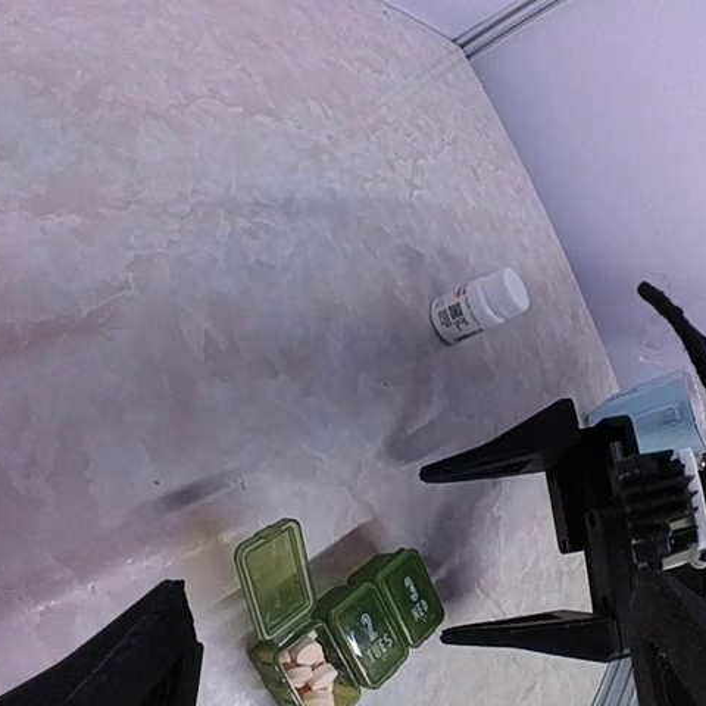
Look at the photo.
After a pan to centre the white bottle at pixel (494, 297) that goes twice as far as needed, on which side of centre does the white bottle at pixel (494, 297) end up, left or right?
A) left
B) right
A) left

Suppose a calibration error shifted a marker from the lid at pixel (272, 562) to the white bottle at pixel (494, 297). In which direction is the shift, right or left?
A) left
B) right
B) right

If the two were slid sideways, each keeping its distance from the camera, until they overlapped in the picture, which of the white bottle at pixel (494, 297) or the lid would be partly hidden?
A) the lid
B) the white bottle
B) the white bottle

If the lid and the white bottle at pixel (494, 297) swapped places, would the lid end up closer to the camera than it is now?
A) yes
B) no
B) no

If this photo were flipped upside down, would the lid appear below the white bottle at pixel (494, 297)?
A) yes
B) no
B) no

